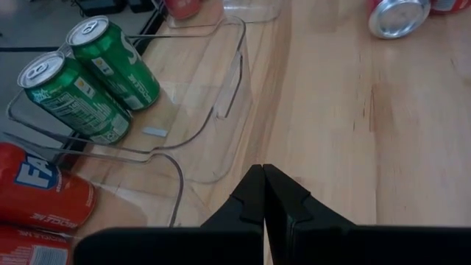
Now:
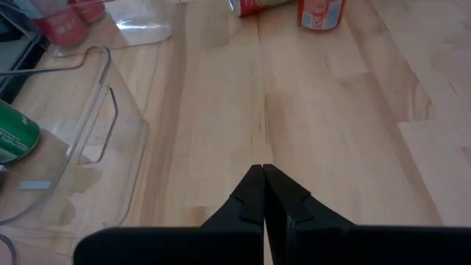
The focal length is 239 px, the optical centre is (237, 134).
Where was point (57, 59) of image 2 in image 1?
[172, 29]
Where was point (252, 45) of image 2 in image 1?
[361, 33]
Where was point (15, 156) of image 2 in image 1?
[142, 105]
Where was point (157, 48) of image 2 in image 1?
[262, 27]
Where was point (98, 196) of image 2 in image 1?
[204, 150]
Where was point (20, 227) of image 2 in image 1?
[143, 162]
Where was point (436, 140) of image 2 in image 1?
out of view
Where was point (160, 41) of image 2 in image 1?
[266, 21]
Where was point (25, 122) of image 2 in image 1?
[153, 79]
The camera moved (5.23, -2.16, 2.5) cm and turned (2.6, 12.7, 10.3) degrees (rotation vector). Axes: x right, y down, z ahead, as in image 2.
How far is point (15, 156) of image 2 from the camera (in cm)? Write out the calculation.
In image 1: (142, 105)
Lens distortion: small
Without the rotation = (142, 105) rotated by (-2.6, -12.7, -10.3) degrees = (71, 138)
Parallax in x = 71 − 15 = 56 px
Pixels from centre = 71 − 237 = -166 px
Depth = (focal length × move right − pixels from centre × move ahead) / parallax = (239 × 5.23 − (-166) × 2.5) / 56 = (1249.97 − (-415)) / 56 = 1664.97 / 56 = 29.7 cm
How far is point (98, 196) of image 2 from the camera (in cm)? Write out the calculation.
In image 1: (204, 150)
Lens distortion: small
Without the rotation = (204, 150) rotated by (-2.6, -12.7, -10.3) degrees = (152, 173)
Parallax in x = 152 − 98 = 54 px
Pixels from centre = 152 − 237 = -85 px
Depth = (focal length × move right − pixels from centre × move ahead) / parallax = (239 × 5.23 − (-85) × 2.5) / 54 = (1249.97 − (-212.5)) / 54 = 1462.47 / 54 = 27.1 cm
